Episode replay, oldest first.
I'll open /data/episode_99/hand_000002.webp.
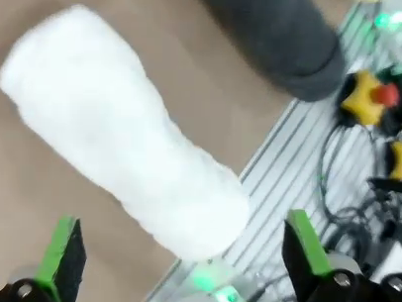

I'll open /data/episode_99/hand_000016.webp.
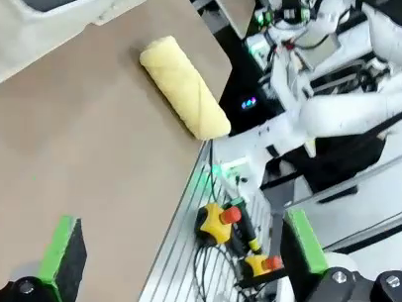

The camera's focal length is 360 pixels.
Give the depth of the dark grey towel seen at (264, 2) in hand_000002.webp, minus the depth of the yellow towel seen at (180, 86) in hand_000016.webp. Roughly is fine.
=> -0.39 m
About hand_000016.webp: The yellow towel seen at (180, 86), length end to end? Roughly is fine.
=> 0.22 m
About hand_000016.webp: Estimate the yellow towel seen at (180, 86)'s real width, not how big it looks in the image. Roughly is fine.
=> 0.08 m
